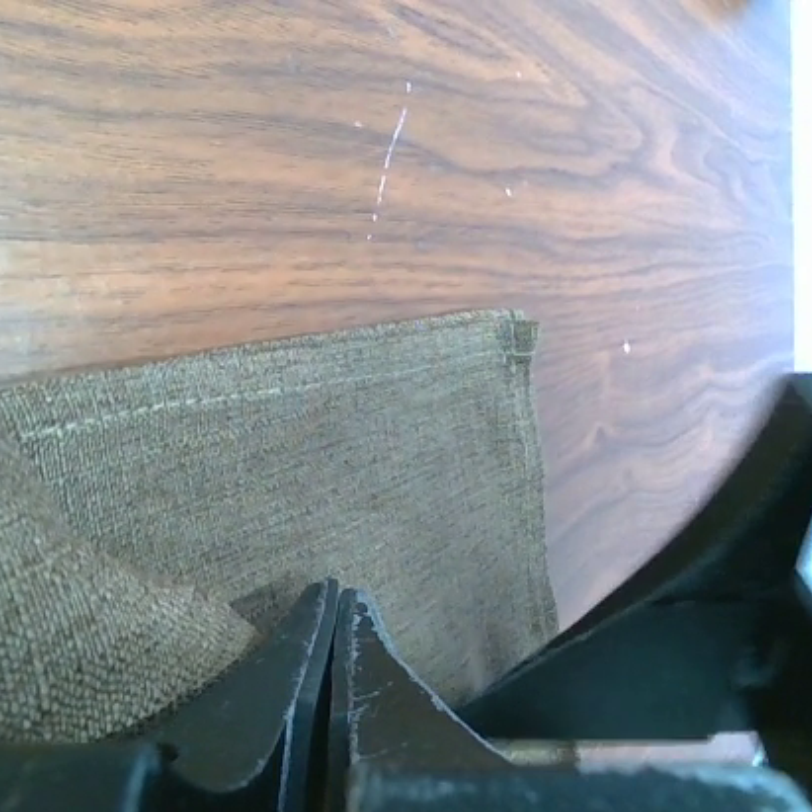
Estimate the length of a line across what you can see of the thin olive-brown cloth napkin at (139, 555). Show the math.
Actual size ≈ 5.7 cm
Edge pixels: (133, 367), (146, 719)
Size in pixels = sqrt((146 - 133)^2 + (719 - 367)^2) = 352 px
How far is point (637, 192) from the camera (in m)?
0.31
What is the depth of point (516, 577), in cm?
23.4
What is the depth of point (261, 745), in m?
0.08
